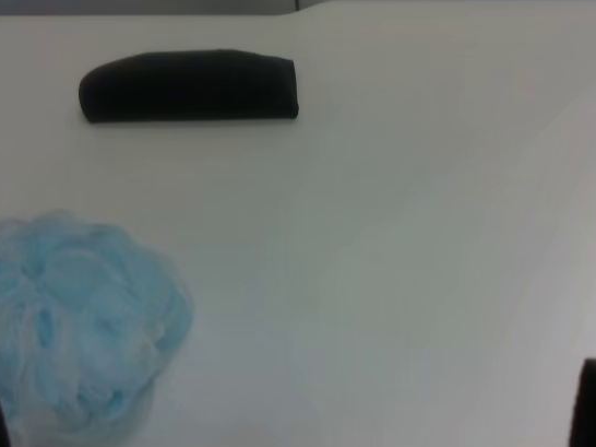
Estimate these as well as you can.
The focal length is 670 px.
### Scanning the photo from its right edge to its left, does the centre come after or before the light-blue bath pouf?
before

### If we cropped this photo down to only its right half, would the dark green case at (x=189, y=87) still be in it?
no

